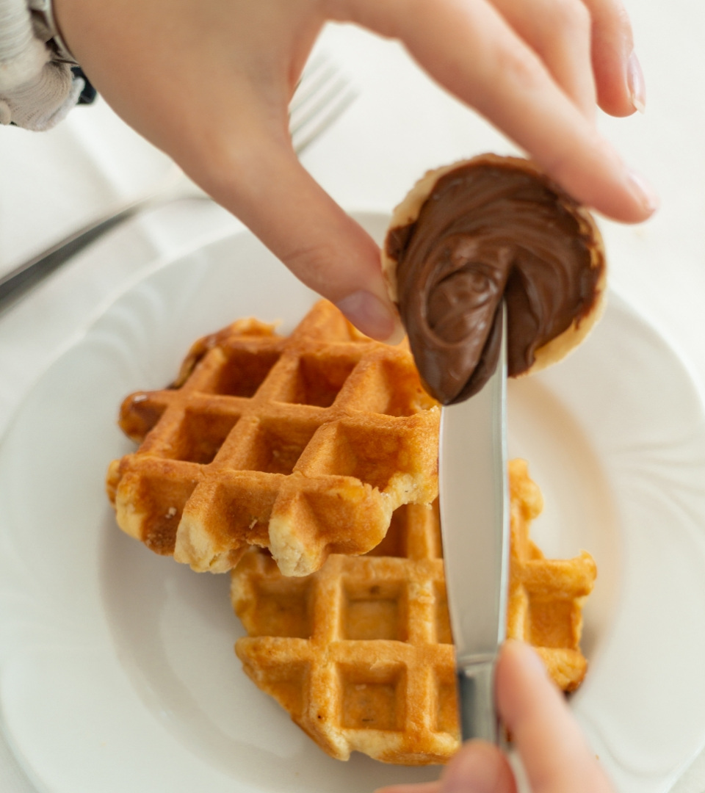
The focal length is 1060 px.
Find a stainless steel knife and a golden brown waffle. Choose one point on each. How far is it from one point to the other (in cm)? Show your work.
Stainless steel knife: at (476, 541), depth ≈ 24.4 cm
Golden brown waffle: at (396, 634), depth ≈ 29.9 cm
Offset across the image ≈ 3.8 cm
Depth offset = 29.9 − 24.4 = 5.5 cm
Distance = √(offset across the image² + depth offset²) = √(3.8² + 5.5²) = 6.7 cm
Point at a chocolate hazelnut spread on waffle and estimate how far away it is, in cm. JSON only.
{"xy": [492, 267], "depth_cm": 23.9}
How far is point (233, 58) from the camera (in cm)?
24.6
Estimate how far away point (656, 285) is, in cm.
38.7
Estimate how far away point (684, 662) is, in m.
0.270
